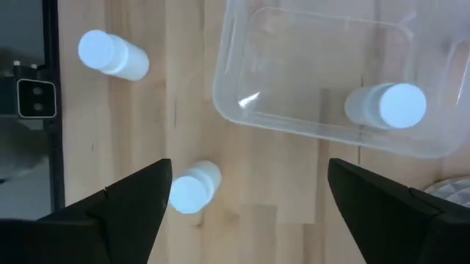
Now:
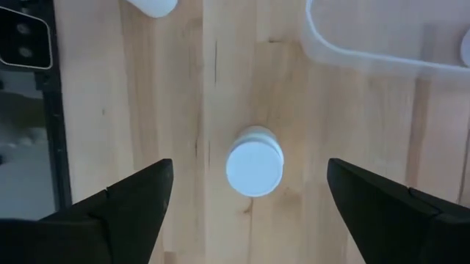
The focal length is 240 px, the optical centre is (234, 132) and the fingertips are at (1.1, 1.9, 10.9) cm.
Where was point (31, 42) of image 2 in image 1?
[42, 99]
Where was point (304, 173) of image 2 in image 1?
[240, 198]
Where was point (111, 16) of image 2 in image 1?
[100, 78]
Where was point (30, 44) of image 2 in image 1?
[41, 100]
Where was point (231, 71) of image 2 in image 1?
[186, 119]
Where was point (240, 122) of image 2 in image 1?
[193, 157]
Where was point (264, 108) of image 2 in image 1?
[210, 147]
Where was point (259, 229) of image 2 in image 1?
[209, 240]
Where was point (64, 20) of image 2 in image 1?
[67, 81]
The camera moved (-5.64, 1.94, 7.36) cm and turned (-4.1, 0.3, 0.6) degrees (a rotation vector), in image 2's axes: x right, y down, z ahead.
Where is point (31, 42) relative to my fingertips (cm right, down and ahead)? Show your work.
Same point in image 1: (42, 99)
Lens distortion: small
Without the rotation = (42, 99) rotated by (4.1, -0.3, -0.6) degrees = (37, 83)
Shift in y = 83 - 42 = 41 px
Pixels from centre = 83 - 132 = -49 px
Depth = (focal length * move down - pixels from centre * move ahead) / shift = (240 * 1.94 - (-49) * 7.36) / 41 = (465.6 - (-360.64)) / 41 = 826.24 / 41 = 20.2 cm
Right of the camera ~ -17.4 cm
Down from the camera ~ -7.7 cm
Offset = (right, down, depth) - fingertips = (-17.4, -7.7, 20.2) - (1.1, 1.9, 10.9) = (-18.5, -9.6, 9.3) cm
Between the fingers? no
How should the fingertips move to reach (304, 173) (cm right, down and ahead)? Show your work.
Same point in image 1: (240, 198)
Lens distortion: small
Without the rotation = (240, 198) rotated by (4.1, -0.3, -0.6) degrees = (239, 180)
Shift in x = 239 - 304 = -65 px
Pixels from centre = 239 - 234 = 5 px
Depth = (focal length * move right - pixels from centre * move ahead) / shift = (240 * (-5.64) - 5 * 7.36) / (-65) = (-1353.6 - 36.8) / (-65) = -1390.4 / (-65) = 21.4 cm
Right of the camera = (x - centre x) * depth / focal length = (304 - 234) * 21.4 / 240 = 6.2 cm
Down from the camera = (y - centre y) * depth / focal length = (173 - 132) * 21.4 / 240 = 3.7 cm
Offset = (right, down, depth) - fingertips = (6.2, 3.7, 21.4) - (1.1, 1.9, 10.9) = (5.1, 1.8, 10.5) cm
Between the fingers? no
